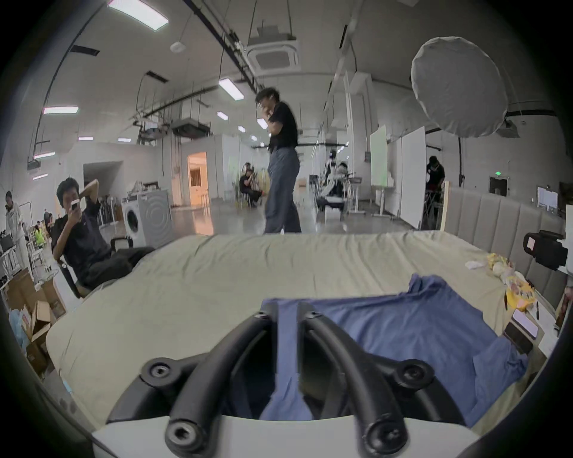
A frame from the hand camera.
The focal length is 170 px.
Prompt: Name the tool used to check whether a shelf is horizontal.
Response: A spirit level

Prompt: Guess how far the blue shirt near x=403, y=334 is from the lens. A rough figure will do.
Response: 0.3 m

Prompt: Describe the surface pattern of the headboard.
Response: Padded vertical panels with seams

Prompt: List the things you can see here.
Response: A bed with a pale sheet, a blue garment, black gripper fingers, a washing machine, a padded headboard, a round light-coloured panel, ceiling lights and several people.

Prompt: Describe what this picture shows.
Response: A gripper reaches over a bed with a blue garment lying on it, in a large bright workshop-like room where several people are standing or sitting.

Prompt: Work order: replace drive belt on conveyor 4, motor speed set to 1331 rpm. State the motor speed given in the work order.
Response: 1331 rpm

